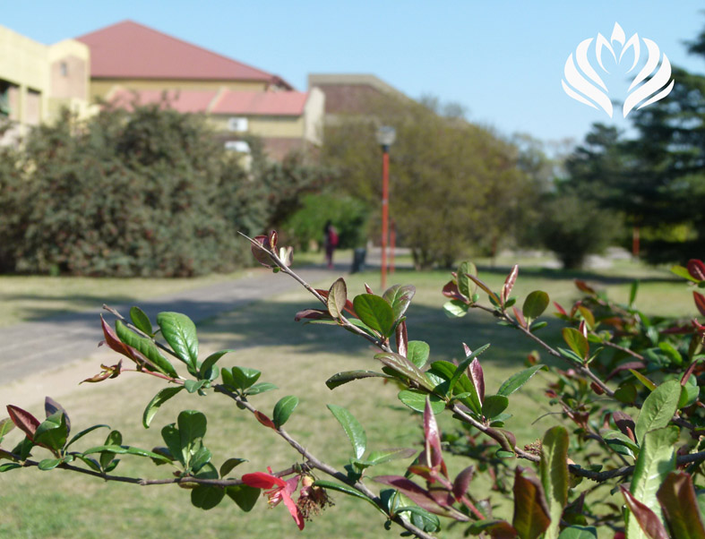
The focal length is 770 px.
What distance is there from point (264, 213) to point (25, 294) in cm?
847

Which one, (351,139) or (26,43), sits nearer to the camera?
(26,43)

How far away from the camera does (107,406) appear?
226 inches

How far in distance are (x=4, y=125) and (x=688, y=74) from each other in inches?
597

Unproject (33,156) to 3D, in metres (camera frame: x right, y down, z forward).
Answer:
(-7.35, -2.61, 17.77)

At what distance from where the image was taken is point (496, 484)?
264cm

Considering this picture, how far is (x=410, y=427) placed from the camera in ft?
17.0

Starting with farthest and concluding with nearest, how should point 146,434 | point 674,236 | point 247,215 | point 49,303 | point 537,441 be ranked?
1. point 674,236
2. point 247,215
3. point 49,303
4. point 146,434
5. point 537,441

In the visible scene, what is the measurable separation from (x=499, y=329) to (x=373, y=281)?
717 cm

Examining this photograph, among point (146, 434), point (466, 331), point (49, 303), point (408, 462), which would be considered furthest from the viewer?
point (49, 303)

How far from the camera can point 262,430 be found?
17.0ft

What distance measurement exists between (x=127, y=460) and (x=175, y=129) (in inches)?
604

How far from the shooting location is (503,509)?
3.84 meters

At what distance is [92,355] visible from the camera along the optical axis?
8.06m

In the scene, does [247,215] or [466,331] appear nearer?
[466,331]

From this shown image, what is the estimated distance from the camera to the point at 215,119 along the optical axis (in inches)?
1444

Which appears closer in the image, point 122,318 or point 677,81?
point 122,318

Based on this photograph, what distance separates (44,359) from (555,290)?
38.4 ft

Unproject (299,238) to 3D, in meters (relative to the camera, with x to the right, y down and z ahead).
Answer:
(-1.72, -1.01, 25.09)

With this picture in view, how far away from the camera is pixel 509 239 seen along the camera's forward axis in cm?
2755

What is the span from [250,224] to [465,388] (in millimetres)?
20003

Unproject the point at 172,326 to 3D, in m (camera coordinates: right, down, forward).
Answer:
(-0.25, 0.08, 1.08)

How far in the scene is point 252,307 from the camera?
12.7m
